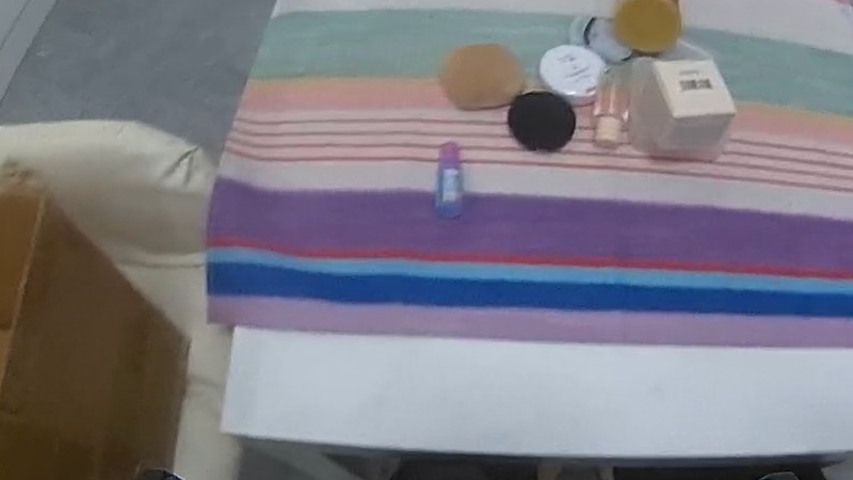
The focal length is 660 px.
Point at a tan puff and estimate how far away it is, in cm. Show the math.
Location: (480, 76)
Edges: (439, 80), (523, 74)
Size in the image = √((523 - 439)² + (80 - 74)²) = 84 px
Physical size ≈ 6.7 cm
Depth = focal length × physical size / size in the image = 660 × 6.7 / 84 = 52.6 cm
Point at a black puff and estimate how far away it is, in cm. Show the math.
Location: (540, 120)
Edges: (507, 121), (577, 121)
Size in the image = 577 - 507 = 70 px
Physical size ≈ 5.5 cm
Depth = focal length × physical size / size in the image = 660 × 5.5 / 70 = 51.9 cm
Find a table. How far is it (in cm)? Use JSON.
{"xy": [577, 402], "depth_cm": 41.7}
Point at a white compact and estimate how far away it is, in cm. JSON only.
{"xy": [570, 70], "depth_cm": 49.9}
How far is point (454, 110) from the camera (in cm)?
50.0
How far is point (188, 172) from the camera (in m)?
0.44
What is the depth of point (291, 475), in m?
0.85
